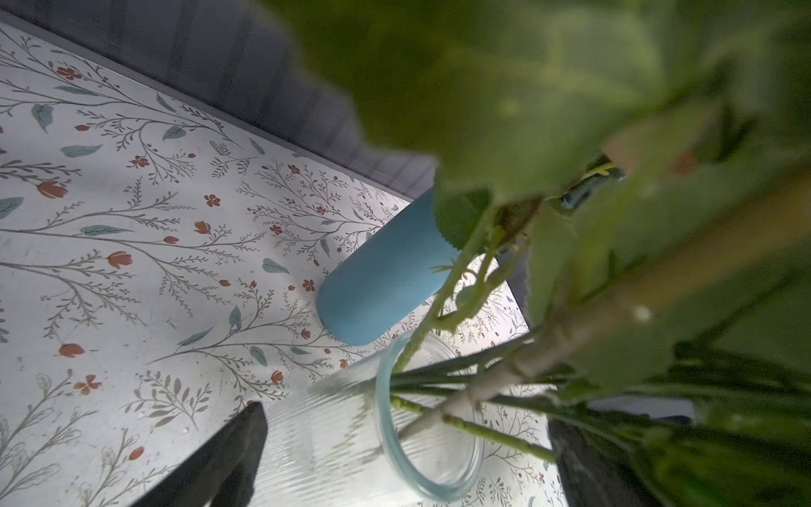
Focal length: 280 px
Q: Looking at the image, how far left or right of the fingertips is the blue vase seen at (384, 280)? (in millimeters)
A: left: 18
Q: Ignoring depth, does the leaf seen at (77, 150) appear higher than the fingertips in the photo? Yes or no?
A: yes
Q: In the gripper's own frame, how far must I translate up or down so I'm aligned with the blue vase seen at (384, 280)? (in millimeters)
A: down: 61
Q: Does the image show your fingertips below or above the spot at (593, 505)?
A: above
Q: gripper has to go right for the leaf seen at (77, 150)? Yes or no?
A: no
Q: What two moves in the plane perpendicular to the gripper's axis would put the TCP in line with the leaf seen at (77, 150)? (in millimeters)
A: left: 302, up: 50
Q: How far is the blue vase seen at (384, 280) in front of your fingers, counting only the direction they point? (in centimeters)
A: 18.0
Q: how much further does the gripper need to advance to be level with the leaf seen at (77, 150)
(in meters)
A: 0.219
